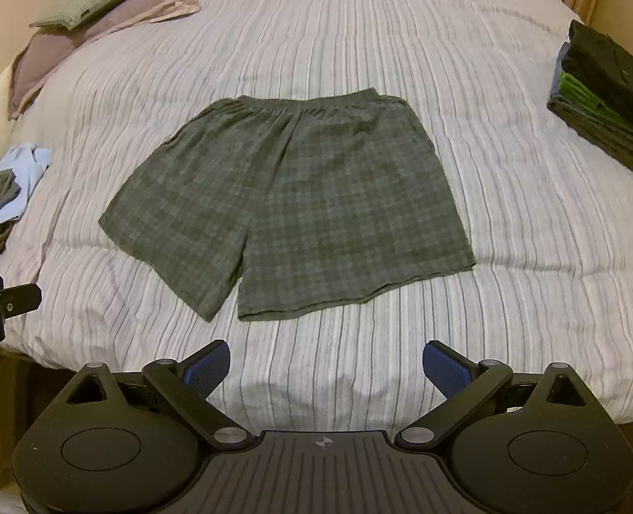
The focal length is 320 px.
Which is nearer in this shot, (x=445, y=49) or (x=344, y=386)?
(x=344, y=386)

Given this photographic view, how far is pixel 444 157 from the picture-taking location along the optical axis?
0.44 m

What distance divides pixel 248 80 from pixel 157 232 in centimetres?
36.2

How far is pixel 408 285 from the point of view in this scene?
36.1 cm

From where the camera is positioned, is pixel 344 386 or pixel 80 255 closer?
pixel 344 386

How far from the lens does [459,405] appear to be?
0.07 meters

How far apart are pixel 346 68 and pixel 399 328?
499mm

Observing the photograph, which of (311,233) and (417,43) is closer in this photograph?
(311,233)

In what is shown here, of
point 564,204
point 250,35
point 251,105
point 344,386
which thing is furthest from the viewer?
point 250,35

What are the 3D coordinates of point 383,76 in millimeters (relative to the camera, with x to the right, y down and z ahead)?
(126, -349, 529)

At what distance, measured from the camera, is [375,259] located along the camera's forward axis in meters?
0.38

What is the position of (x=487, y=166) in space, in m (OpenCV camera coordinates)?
(0.262, -0.141, 0.424)

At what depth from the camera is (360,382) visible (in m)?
0.31

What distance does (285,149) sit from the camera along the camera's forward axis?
1.519 ft

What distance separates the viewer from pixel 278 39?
62.2cm

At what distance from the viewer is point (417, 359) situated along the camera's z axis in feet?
1.03

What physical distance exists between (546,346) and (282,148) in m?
0.46

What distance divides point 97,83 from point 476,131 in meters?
0.82

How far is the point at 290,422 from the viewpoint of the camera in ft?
1.01

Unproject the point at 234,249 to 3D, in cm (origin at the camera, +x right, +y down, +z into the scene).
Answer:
(-10.4, -0.9, 39.3)

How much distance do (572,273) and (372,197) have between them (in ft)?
1.04

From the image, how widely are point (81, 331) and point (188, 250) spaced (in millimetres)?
219

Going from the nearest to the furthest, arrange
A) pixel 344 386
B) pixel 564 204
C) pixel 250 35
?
1. pixel 344 386
2. pixel 564 204
3. pixel 250 35
